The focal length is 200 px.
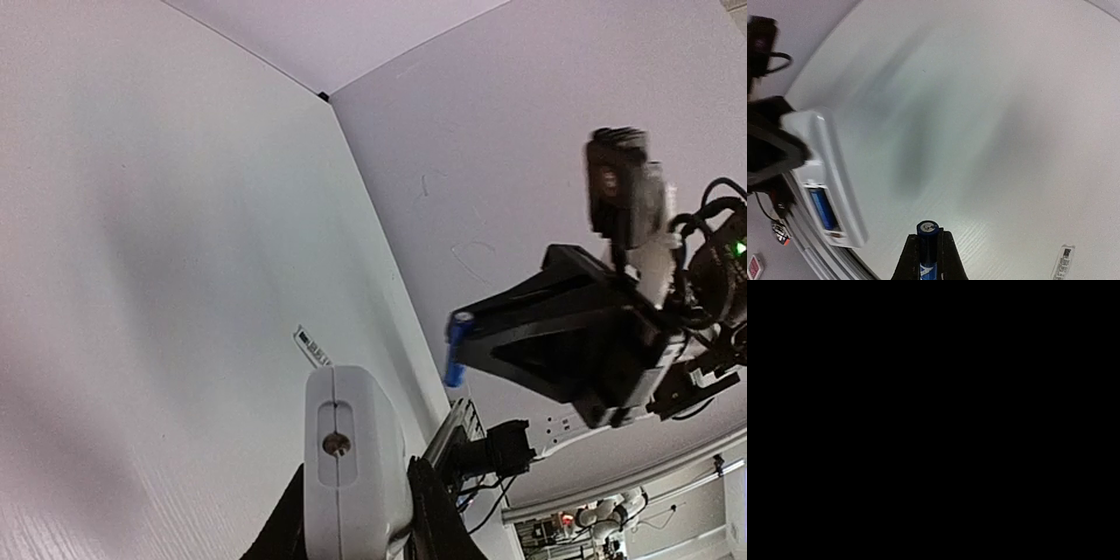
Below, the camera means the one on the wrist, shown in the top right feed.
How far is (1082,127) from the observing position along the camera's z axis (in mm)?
245

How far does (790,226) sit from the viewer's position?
34.5cm

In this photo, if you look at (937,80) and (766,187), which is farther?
(766,187)

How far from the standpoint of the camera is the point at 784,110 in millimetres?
147

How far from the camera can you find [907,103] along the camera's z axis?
1.097ft

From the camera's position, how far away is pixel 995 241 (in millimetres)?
248

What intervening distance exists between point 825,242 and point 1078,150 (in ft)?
1.521

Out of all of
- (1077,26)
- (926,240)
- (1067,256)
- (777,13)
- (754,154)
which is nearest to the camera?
(926,240)

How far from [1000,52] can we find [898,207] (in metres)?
0.307

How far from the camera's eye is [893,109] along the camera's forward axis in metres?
0.340

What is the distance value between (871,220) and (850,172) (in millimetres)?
94

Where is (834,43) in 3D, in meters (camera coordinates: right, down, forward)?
(-0.249, -0.252, 0.444)

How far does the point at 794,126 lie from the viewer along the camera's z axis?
0.122m

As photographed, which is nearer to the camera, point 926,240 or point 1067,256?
point 926,240

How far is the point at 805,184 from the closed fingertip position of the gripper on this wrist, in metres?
0.110

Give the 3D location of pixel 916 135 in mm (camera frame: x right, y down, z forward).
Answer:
(-21, -8, 317)

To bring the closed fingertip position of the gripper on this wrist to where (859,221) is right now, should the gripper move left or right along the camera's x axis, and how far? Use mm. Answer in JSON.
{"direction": "left", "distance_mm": 60}

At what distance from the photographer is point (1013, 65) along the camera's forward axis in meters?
0.297

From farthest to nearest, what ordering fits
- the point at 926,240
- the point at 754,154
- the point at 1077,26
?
the point at 1077,26
the point at 754,154
the point at 926,240

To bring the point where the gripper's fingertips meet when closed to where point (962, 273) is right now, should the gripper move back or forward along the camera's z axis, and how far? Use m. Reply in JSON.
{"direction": "back", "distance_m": 0.032}

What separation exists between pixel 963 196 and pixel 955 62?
0.221 meters

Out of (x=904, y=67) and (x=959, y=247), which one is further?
(x=904, y=67)

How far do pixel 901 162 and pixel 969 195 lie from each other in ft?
0.388

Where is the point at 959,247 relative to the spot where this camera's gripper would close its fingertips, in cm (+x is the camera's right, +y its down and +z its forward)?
(4.4, 10.2, 16.7)

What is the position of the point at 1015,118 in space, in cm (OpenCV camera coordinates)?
(12.9, -3.2, 27.9)

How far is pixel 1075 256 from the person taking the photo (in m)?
0.206

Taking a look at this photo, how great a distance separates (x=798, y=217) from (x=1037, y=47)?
1.884 feet
